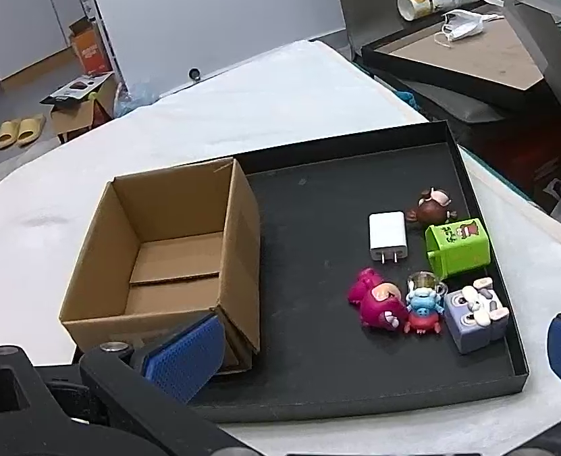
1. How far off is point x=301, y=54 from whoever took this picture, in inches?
about 34 in
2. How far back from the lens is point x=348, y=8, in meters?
about 0.93 m
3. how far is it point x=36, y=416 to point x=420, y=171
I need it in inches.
about 21 in
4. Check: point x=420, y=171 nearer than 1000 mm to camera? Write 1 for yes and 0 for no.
1
